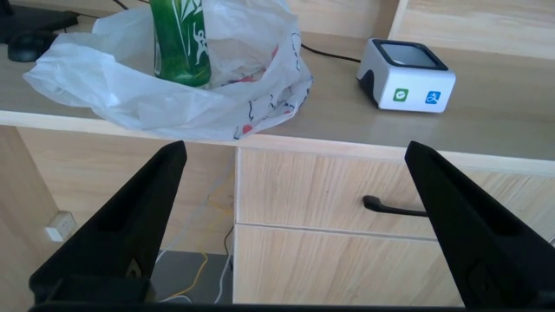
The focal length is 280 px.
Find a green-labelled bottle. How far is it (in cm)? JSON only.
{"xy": [182, 43], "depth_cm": 31.8}
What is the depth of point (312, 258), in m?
0.446
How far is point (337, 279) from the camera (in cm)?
47.7
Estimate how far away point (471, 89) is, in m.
0.429
